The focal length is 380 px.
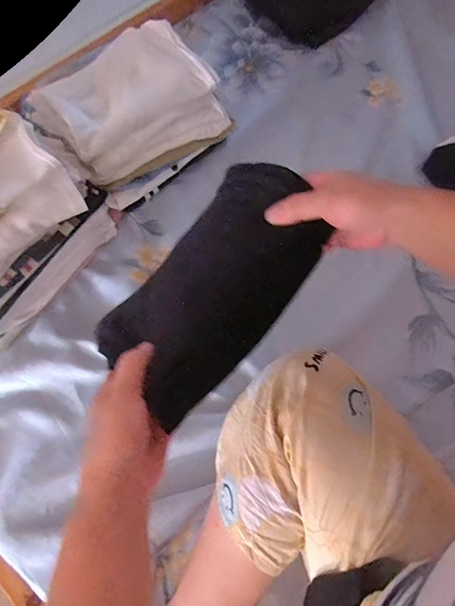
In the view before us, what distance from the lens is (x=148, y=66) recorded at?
0.588m

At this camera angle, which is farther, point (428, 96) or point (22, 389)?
point (428, 96)

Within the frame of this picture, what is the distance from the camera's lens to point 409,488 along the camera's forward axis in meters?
0.403

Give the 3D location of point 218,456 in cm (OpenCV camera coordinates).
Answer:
(-1.2, 20.6, 51.5)

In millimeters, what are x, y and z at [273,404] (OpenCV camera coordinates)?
(55, 121, 457)

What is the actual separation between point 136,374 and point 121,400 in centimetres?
2.2

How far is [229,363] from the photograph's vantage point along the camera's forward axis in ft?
1.147

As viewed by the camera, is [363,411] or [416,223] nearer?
[416,223]

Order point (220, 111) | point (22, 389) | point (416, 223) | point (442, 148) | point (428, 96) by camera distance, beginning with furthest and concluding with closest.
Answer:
point (428, 96)
point (442, 148)
point (220, 111)
point (22, 389)
point (416, 223)

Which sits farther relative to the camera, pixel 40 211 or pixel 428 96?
pixel 428 96

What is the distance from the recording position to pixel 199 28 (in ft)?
2.731

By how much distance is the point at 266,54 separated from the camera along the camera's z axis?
823 mm

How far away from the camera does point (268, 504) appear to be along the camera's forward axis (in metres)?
0.426

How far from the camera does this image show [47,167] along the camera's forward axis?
1.641 feet

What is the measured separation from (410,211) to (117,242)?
48.1 cm

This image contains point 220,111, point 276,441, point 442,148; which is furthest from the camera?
point 442,148

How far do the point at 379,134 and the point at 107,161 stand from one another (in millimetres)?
541

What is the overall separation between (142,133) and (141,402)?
44.0 cm

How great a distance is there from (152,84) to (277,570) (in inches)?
26.54

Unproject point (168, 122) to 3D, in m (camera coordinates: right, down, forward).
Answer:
(-0.090, -0.277, 0.589)

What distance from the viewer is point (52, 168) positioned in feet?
1.649

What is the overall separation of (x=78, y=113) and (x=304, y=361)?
47.5 cm

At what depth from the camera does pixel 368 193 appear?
0.314 meters
